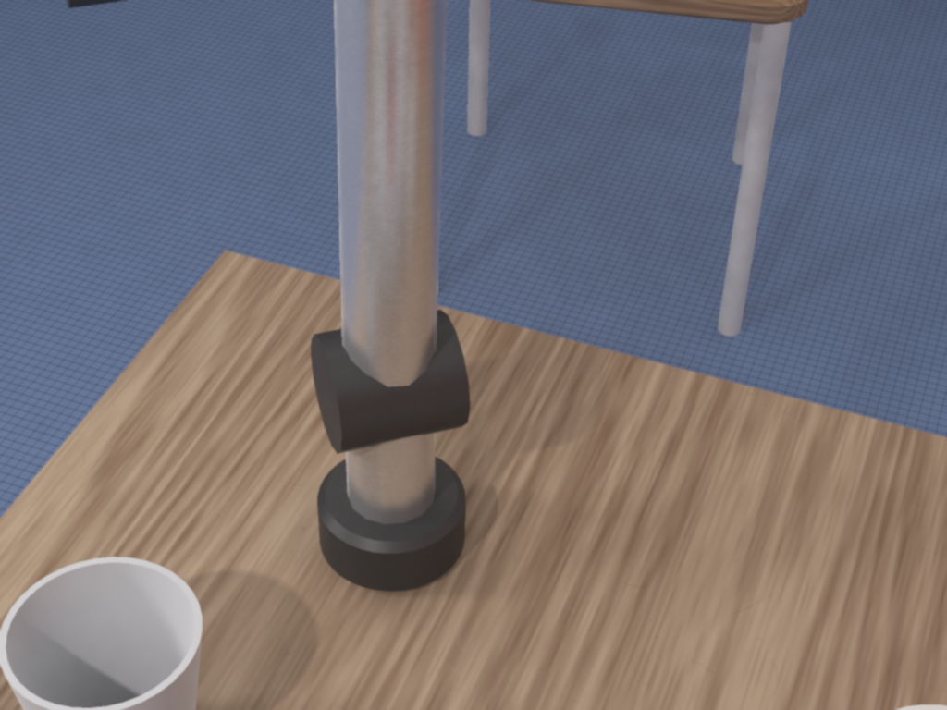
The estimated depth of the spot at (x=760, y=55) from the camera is 1.75 metres.
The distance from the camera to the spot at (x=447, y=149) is 2.30 metres.
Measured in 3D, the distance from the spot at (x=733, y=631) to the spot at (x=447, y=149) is 1.59 metres.
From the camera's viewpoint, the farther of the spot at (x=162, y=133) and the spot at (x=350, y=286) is the spot at (x=162, y=133).
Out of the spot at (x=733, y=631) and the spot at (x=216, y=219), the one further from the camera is the spot at (x=216, y=219).
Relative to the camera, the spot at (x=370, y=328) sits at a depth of 0.69 metres.
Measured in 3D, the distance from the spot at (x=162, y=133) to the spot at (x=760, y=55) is 0.94 metres.
